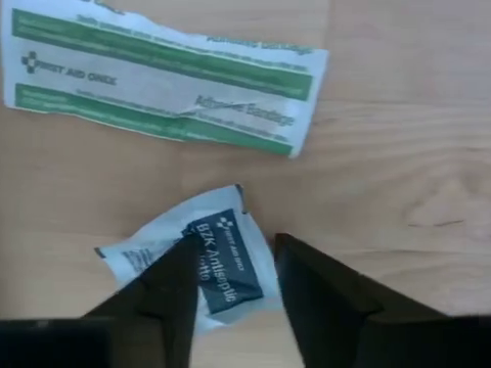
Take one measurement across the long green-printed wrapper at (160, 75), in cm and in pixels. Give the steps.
Physical size: about 9.2 cm
Edges: (0, 43), (315, 106)
Size in the image = sqrt((315 - 0)^2 + (106 - 43)^2) = 321 px
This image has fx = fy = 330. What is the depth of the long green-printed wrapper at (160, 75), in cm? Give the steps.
Distance = focal length * physical size / size in the image = 330 * 9.2 / 321 = 9.5 cm
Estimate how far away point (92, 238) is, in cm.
11.5
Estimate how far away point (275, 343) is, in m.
0.123
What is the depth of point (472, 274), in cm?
10.6
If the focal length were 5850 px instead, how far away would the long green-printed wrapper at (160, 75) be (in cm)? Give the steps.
Distance = focal length * physical size / size in the image = 5850 * 9.2 / 321 = 167.7 cm
